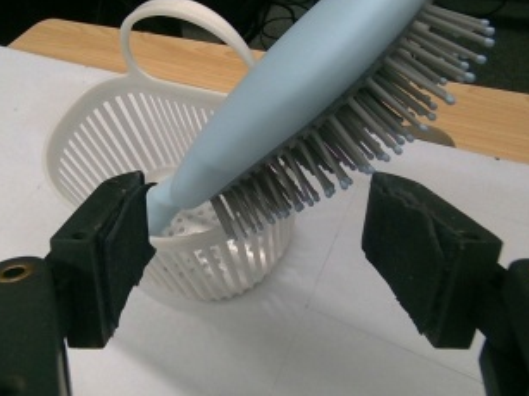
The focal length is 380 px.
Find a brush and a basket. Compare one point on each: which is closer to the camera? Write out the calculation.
Brush: at (347, 80), depth ≈ 8.3 cm
Basket: at (126, 131), depth ≈ 25.2 cm
Comparison: 8.3 < 25.2
Closer to the camera: brush
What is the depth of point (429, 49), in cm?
9.2
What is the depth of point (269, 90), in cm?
9.1
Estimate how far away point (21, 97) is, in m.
0.408
